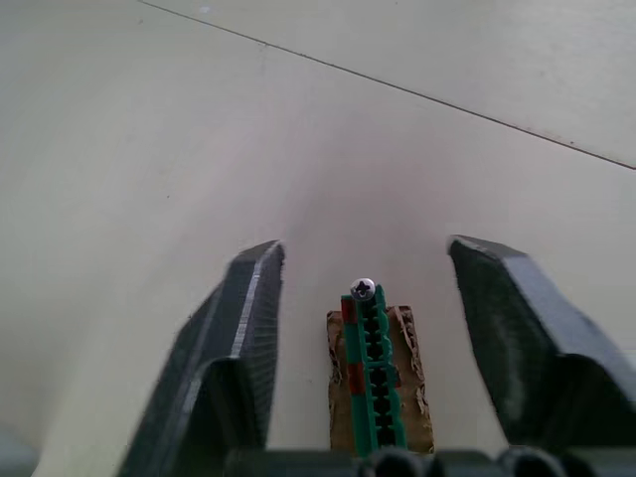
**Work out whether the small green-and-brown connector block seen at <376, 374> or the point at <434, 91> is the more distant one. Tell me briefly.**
The point at <434, 91>.

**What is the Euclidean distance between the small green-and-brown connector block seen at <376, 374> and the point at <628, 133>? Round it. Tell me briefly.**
Just about 5 inches.

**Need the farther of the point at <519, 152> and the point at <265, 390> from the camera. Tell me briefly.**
Looks like the point at <519, 152>.

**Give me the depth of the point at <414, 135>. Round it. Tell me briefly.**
Maybe 6 inches.

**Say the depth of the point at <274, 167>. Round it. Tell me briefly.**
The point at <274, 167> sits about 6 inches away.

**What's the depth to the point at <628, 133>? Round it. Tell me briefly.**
It's 5 inches away.

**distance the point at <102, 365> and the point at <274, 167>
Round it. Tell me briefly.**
Just about 3 inches.

